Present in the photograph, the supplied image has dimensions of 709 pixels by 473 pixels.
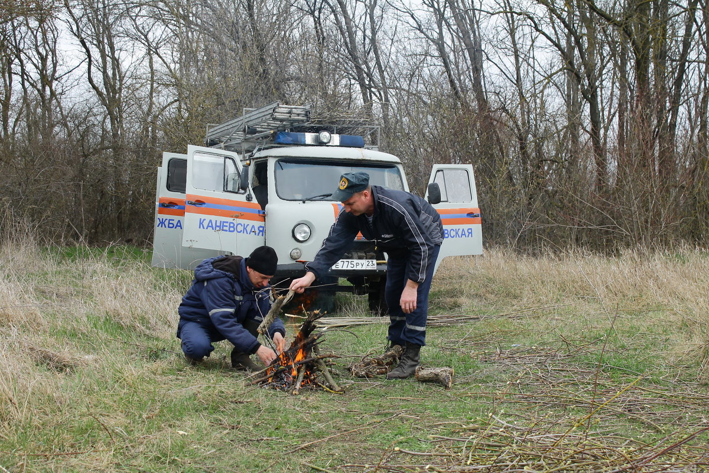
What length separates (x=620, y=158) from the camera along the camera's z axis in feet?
39.0

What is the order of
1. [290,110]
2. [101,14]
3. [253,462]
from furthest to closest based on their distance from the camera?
[101,14] > [290,110] > [253,462]

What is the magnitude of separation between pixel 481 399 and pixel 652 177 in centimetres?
927

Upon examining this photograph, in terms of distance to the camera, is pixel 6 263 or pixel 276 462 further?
pixel 6 263

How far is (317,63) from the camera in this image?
17562 mm

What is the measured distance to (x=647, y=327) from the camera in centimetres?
593

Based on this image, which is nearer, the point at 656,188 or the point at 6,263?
the point at 6,263

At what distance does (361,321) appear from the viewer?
703cm

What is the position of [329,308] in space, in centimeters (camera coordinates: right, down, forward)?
(-33, 95, 816)

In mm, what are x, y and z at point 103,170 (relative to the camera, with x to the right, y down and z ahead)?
(-7972, -2089, 19719)

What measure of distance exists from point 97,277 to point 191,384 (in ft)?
15.3

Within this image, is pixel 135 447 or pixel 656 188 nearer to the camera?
pixel 135 447

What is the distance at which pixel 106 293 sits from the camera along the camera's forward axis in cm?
687

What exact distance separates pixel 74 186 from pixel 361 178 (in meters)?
16.4

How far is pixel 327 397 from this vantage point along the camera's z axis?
13.4 ft

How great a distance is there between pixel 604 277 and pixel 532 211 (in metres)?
5.92

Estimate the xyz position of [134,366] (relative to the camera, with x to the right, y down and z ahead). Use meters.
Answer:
(-1.53, 0.90, 4.33)

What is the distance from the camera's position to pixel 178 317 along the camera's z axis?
6402mm

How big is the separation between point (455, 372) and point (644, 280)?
4005 mm

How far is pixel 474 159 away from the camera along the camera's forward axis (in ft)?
49.7

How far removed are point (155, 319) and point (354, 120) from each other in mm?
4536

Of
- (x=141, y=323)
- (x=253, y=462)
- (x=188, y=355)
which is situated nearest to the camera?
(x=253, y=462)

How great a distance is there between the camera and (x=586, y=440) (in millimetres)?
2912
